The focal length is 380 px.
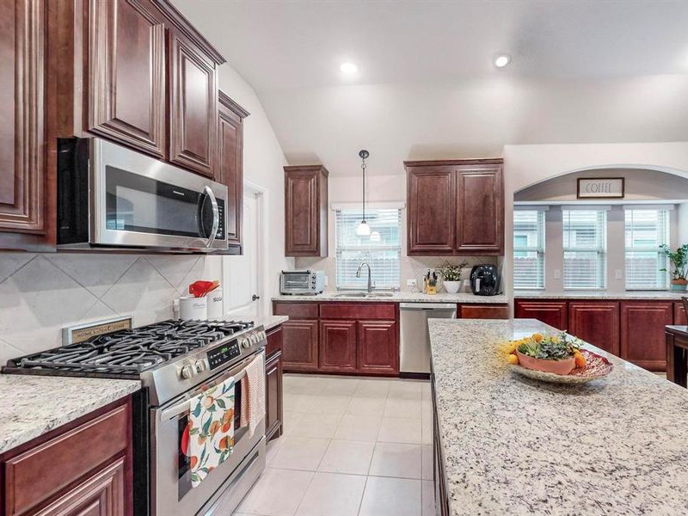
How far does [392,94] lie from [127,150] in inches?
117

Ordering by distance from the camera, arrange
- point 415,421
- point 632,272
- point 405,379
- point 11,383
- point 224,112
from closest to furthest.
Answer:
point 11,383
point 224,112
point 415,421
point 405,379
point 632,272

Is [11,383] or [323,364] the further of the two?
[323,364]

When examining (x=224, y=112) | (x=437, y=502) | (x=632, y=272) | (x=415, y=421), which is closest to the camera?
(x=437, y=502)

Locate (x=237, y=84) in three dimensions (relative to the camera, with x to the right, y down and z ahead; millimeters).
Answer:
(-987, -1609, 3511)

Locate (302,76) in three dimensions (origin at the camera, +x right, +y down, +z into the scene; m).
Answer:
(-0.40, -1.74, 3.61)

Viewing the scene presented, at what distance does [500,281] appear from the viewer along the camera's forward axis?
4.42 metres

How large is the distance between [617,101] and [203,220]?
4091 mm

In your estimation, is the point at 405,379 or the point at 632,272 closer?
the point at 405,379

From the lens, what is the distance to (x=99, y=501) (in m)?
1.21

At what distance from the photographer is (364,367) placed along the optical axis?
13.7ft

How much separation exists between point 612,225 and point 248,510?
520 cm

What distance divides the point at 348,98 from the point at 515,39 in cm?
161

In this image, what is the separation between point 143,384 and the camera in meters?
1.36

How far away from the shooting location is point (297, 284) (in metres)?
4.35

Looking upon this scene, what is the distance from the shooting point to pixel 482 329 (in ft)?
7.53

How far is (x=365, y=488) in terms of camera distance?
2215 millimetres

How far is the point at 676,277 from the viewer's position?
15.4 ft

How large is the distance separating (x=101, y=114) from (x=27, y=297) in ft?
2.63

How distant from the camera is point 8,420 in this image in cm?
100

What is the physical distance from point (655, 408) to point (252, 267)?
3.36 meters

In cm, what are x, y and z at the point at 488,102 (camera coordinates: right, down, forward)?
(147, -158, 386)
